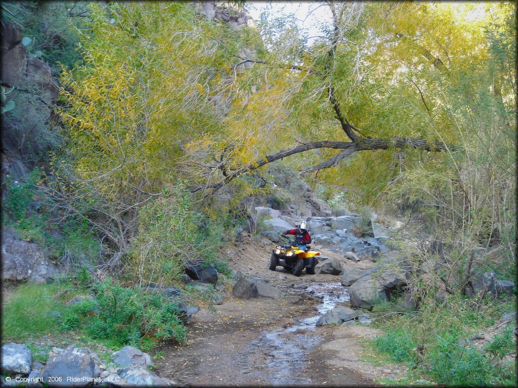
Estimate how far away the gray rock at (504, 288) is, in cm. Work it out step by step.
Edges: (495, 287), (514, 287)
Physical size: about 34.7 cm
Apparent size = 514 - 495 = 19 px
Focal length: about 420 px
Distance = focal length * physical size / apparent size = 420 * 34.7 / 19 = 767.1 cm
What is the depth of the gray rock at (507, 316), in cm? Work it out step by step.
Edges: (499, 318), (516, 314)
Physical size: about 26.1 cm
Apparent size = sqrt((516 - 499)^2 + (318 - 314)^2) = 17 px
Distance = focal length * physical size / apparent size = 420 * 26.1 / 17 = 644.8 cm
